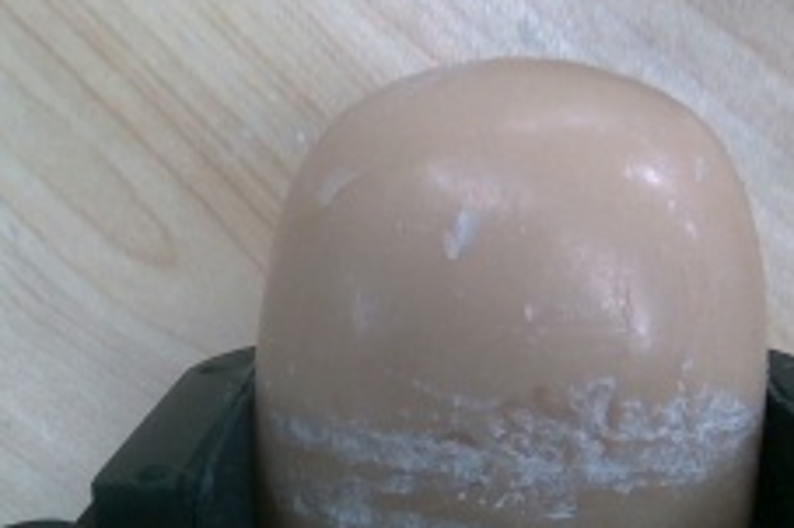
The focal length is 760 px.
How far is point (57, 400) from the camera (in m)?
0.124
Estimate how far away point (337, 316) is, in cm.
7.5
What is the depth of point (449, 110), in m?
0.074
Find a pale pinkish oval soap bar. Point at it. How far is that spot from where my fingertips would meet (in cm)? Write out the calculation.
Where the fingertips would meet: at (513, 421), depth ~ 11.2 cm
Pale pinkish oval soap bar: at (508, 414), depth ~ 7.4 cm
Forward = object depth - fingertip depth = 7.4 - 11.2 = -3.8 cm
Right of the fingertips ~ -0.3 cm
Down from the fingertips ~ -0.3 cm
Distance = sqrt(forward**2 + right**2 + down**2) = sqrt((-3.8)**2 + (-0.3)**2 + (-0.3)**2) = 3.8 cm
